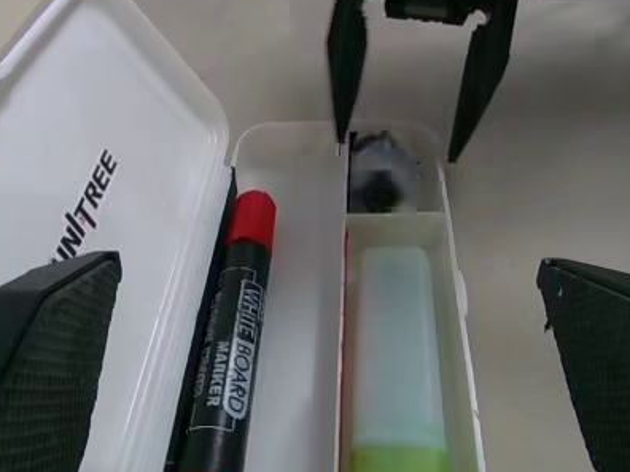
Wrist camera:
Relative to the camera, the surface at [132, 45] is deeper than the surface at [140, 355] by 4.5 cm.
Of the surface at [446, 239] and the surface at [72, 452], the one in front from the camera's view is the surface at [72, 452].
The z-distance from the camera to the surface at [40, 137] is 16.6 cm.
The camera sees the surface at [215, 423] at a depth of 16.7 cm.
The direct distance between the surface at [446, 239] and the surface at [215, 423] works out to 10.0 cm.
